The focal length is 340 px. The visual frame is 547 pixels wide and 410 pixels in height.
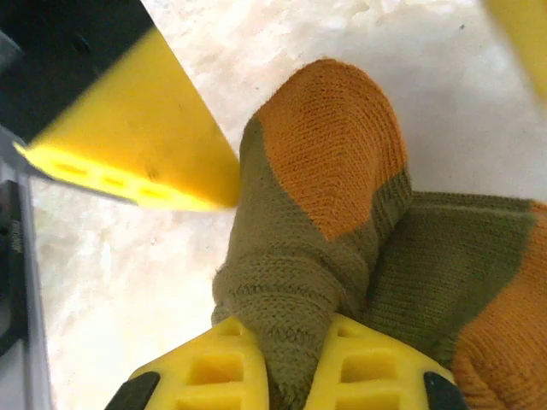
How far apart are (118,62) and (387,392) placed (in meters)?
0.11

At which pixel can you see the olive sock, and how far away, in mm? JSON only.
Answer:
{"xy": [300, 256], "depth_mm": 81}

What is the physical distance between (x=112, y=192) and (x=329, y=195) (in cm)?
6.8

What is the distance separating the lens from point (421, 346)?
0.301ft

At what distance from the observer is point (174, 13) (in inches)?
13.07

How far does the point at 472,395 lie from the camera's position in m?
0.08

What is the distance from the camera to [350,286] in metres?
0.09

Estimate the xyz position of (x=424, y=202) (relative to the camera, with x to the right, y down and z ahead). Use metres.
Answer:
(0.051, -0.002, 0.113)

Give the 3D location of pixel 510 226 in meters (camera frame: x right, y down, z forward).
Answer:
(0.069, 0.005, 0.097)

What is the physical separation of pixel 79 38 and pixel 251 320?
0.09 meters

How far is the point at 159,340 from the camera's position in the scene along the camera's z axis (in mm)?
149

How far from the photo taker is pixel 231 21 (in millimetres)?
257

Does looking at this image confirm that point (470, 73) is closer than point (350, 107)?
No

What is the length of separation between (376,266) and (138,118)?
0.09 meters

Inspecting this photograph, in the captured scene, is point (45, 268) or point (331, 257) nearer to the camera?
point (331, 257)

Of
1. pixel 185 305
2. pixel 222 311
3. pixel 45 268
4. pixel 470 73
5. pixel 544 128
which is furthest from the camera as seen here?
pixel 45 268

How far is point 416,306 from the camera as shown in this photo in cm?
9.8

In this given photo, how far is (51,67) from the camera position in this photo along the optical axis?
0.286ft
